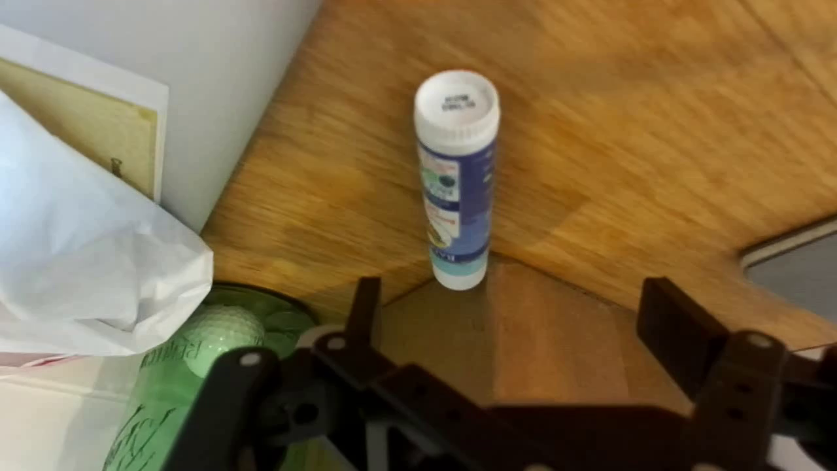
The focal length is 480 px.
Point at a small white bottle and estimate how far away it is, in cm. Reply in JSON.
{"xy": [458, 99], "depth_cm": 11.3}
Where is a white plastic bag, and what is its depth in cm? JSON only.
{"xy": [106, 265], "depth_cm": 16.2}
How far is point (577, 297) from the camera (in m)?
0.221
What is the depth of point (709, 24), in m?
0.115
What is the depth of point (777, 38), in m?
0.117
